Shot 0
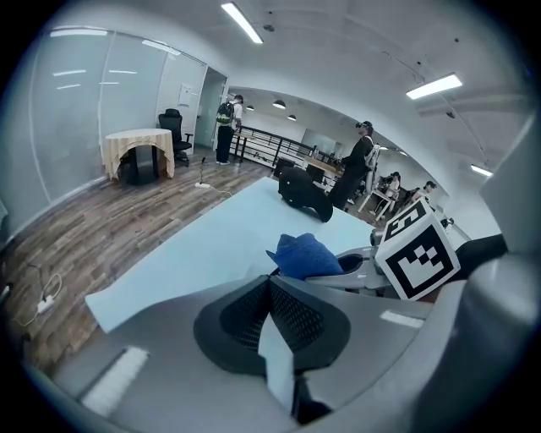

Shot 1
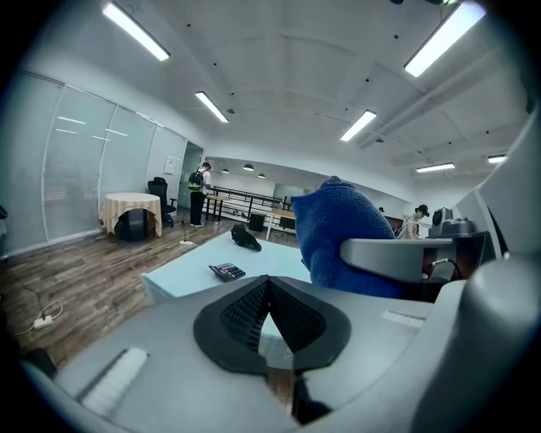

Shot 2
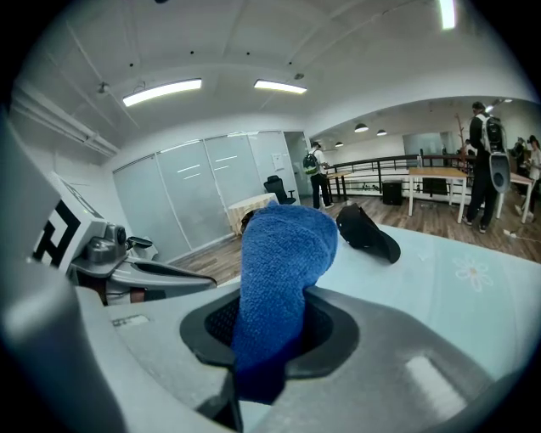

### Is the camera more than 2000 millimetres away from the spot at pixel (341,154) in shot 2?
yes

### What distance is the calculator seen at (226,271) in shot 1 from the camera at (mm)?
514 millimetres

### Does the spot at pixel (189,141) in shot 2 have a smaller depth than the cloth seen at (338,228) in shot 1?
no

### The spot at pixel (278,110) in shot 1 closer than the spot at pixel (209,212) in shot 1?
yes

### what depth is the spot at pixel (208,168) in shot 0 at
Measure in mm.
2432 millimetres

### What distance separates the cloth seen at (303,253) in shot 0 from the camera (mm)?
183 millimetres

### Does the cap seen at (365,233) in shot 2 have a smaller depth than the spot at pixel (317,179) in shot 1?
yes

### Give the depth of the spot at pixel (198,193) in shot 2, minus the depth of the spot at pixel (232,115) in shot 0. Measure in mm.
414 millimetres

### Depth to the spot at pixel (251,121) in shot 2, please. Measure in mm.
2806 millimetres

